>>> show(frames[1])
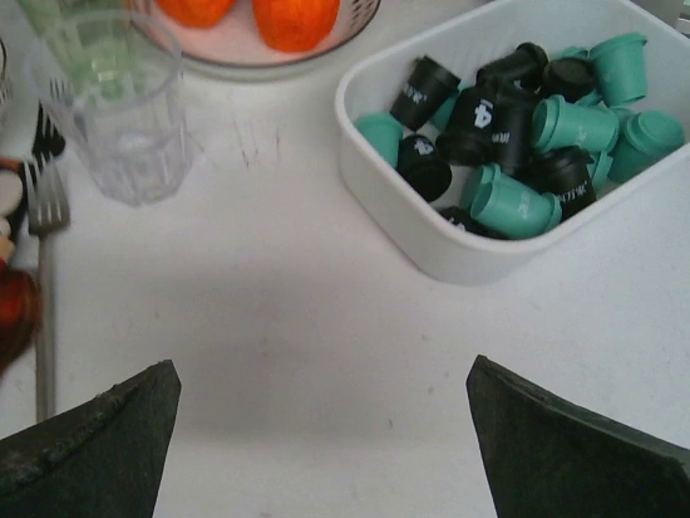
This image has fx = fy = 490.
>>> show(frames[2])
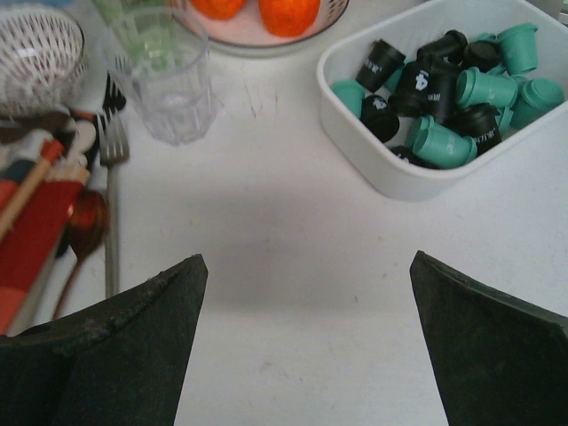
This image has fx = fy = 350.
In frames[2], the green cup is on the right.
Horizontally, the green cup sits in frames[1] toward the right.
